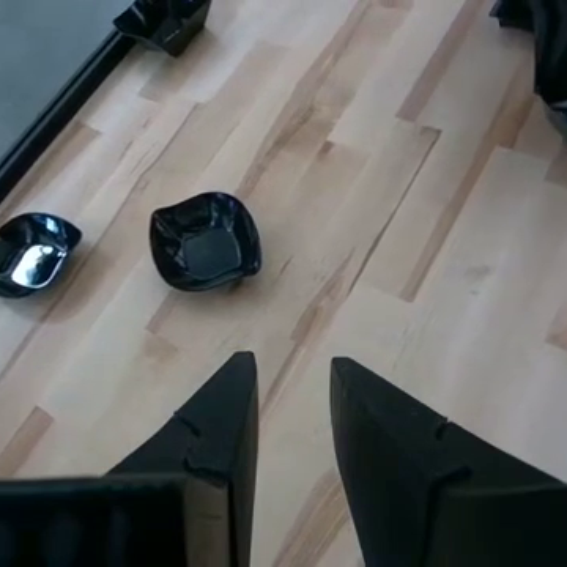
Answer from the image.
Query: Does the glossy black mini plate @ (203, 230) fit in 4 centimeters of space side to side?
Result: nope
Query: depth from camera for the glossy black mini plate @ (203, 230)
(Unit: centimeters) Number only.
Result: 42
